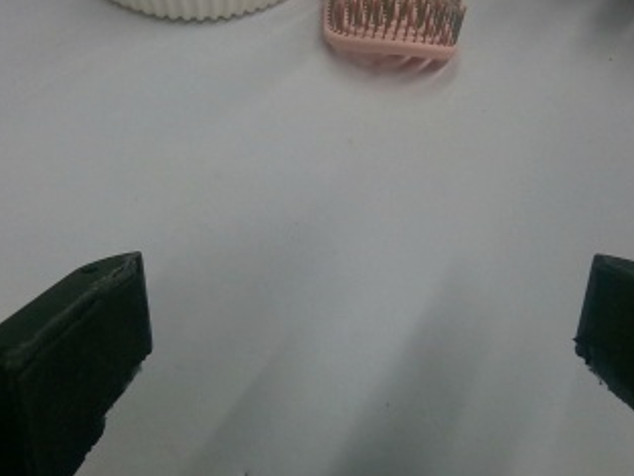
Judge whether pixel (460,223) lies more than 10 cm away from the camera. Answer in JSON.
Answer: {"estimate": true}
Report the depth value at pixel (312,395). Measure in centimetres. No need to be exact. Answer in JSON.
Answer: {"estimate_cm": 13}
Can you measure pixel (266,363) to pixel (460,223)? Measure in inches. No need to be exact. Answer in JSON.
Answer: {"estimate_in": 4}
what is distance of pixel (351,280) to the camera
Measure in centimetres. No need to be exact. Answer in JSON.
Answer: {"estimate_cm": 16}
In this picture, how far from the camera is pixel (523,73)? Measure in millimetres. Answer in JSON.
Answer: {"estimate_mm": 238}
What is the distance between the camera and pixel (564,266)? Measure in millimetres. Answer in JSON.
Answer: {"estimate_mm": 168}
